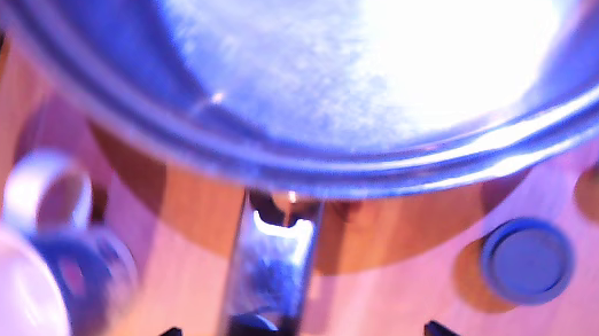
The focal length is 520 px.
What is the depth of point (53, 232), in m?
0.228
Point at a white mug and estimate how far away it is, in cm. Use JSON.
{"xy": [0, 303], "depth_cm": 23.8}
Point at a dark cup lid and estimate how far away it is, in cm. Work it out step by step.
Pixel: (528, 258)
Edge pixels: (526, 217), (526, 304)
Span in the image = 304 - 217 = 87 px
Physical span: about 3.8 cm
Distance = focal length * physical span / span in the image = 520 * 3.8 / 87 = 22.7 cm
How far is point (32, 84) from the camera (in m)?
0.272
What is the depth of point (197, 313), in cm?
27.4
